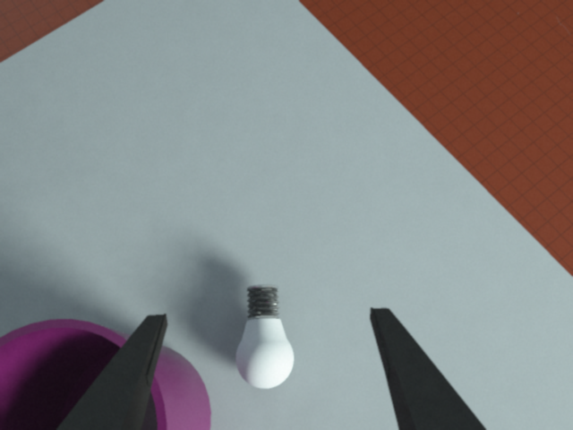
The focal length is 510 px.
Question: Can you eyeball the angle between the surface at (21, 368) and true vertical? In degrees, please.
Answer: 0°.

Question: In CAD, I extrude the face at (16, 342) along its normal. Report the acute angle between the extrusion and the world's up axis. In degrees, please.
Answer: 88°.

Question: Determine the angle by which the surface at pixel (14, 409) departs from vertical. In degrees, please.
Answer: 0°.

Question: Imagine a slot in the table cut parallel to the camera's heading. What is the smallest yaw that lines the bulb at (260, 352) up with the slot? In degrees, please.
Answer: 1°.

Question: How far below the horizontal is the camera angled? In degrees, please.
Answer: 71°.

